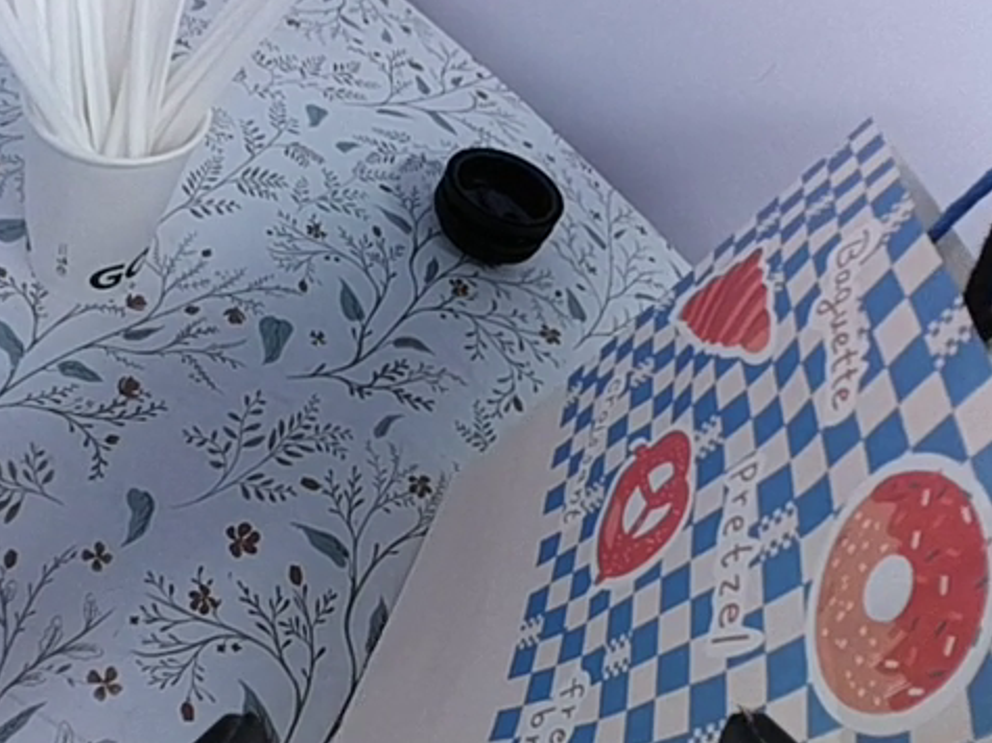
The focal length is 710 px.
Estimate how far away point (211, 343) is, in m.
0.35
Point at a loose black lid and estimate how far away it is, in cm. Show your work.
Position in the image: (500, 203)
Edge pixels: (438, 180), (550, 236)
Size in pixels = sqrt((550 - 438)^2 + (236 - 180)^2) = 125 px
Physical size: about 8.8 cm
Depth = focal length * physical size / size in pixels = 710 * 8.8 / 125 = 50.0 cm
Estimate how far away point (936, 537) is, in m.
0.11
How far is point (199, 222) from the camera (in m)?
0.39
